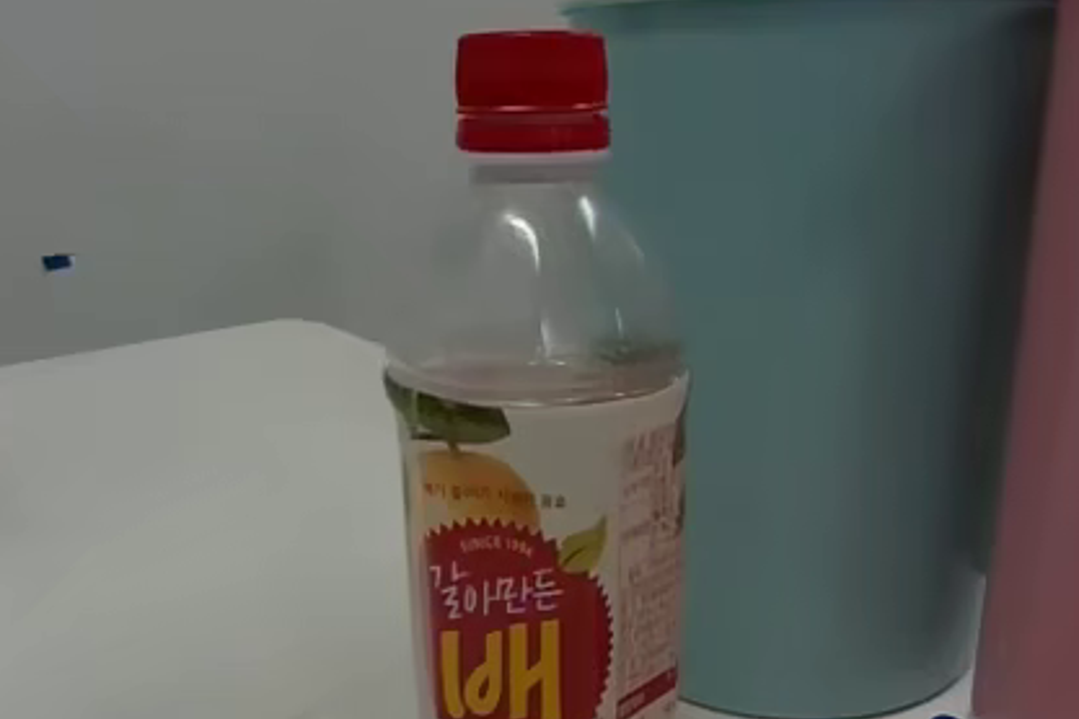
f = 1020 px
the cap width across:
3 cm
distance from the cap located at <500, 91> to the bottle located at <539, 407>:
6 cm
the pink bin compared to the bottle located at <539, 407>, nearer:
The bottle
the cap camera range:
19 cm
